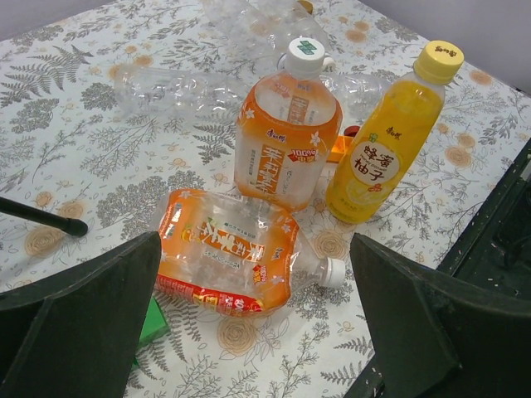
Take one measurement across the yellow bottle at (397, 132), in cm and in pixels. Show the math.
Physical size ≈ 5.1 cm
Edge pixels: (371, 115), (420, 147)
Size in the image = sqrt((420 - 371)^2 + (147 - 115)^2) = 59 px
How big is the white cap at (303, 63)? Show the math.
Physical size ≈ 3.3 cm
Edge pixels: (300, 78), (309, 38)
Size in the image = sqrt((309 - 300)^2 + (78 - 38)^2) = 41 px
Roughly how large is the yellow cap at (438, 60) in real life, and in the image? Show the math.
Physical size ≈ 3.3 cm
Edge pixels: (427, 80), (450, 43)
Size in the image = sqrt((450 - 427)^2 + (80 - 43)^2) = 44 px
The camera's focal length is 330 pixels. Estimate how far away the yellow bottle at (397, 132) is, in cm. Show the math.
Distance from the camera = focal length * physical size / size in the image = 330 * 5.1 / 59 = 28.5 cm
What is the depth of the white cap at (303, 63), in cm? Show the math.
Distance from the camera = focal length * physical size / size in the image = 330 * 3.3 / 41 = 26.6 cm
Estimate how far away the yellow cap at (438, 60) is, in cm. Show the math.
Distance from the camera = focal length * physical size / size in the image = 330 * 3.3 / 44 = 24.8 cm
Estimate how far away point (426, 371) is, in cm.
8.3
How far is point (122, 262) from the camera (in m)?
0.109
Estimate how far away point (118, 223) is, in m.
0.380
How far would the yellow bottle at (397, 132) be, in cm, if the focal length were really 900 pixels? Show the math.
Distance from the camera = focal length * physical size / size in the image = 900 * 5.1 / 59 = 77.8 cm
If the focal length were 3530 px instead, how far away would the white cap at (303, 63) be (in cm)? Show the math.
Distance from the camera = focal length * physical size / size in the image = 3530 * 3.3 / 41 = 284.1 cm
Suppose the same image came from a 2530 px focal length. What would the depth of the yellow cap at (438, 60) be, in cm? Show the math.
Distance from the camera = focal length * physical size / size in the image = 2530 * 3.3 / 44 = 189.8 cm
